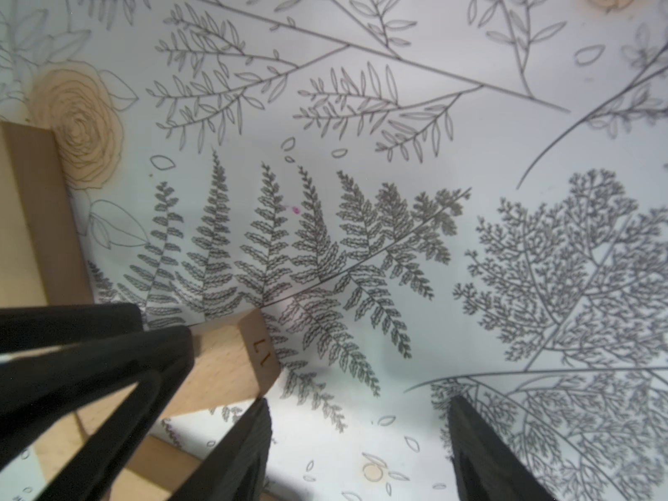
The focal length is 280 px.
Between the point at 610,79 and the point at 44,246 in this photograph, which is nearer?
the point at 610,79

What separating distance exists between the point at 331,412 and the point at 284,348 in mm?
29

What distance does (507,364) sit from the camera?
8.7cm

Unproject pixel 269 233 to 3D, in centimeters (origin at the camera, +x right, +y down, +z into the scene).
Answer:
(-2.2, -0.6, 9.9)

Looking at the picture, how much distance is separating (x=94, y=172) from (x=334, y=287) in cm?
9.7

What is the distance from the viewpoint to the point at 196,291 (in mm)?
109

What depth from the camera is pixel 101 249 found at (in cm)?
11.5

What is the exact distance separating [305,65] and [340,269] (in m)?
0.061

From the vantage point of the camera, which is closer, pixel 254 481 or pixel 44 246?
pixel 254 481

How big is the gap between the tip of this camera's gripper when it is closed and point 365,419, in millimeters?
11

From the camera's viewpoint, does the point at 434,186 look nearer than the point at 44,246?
Yes

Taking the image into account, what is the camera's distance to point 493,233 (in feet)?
0.271

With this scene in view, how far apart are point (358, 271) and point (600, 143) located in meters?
0.077

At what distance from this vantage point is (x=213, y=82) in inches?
3.75

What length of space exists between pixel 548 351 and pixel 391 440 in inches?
2.40

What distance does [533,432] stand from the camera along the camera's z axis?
89mm

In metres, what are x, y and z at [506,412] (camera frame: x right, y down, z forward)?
(0.058, 0.051, 0.090)

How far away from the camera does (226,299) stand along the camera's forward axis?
10.7 centimetres

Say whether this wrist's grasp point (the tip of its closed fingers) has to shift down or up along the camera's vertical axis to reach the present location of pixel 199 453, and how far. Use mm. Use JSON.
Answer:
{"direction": "down", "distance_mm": 28}

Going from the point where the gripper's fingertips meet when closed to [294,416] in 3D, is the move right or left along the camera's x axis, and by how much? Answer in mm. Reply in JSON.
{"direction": "left", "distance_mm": 23}

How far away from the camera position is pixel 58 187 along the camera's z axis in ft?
0.364

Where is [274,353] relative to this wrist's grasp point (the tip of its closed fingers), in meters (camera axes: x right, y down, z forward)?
(-0.030, -0.016, 0.010)

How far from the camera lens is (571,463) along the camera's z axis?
0.287 ft

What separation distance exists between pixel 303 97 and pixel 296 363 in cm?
8.5

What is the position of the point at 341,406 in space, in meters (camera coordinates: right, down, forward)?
(0.003, 0.054, 0.103)
